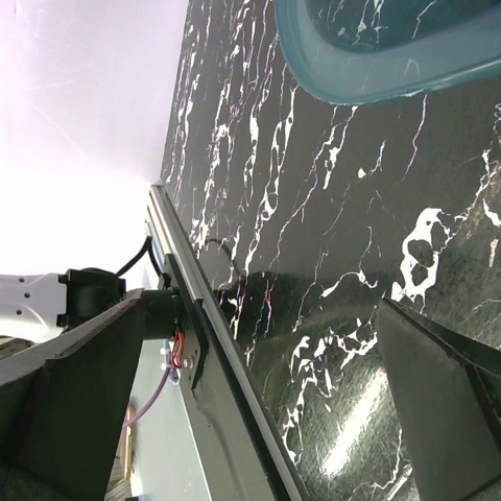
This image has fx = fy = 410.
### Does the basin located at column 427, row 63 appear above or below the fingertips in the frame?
above

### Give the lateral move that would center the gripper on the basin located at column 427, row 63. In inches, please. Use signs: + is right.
1.6

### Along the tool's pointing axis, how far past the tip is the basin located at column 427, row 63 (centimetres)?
1.3

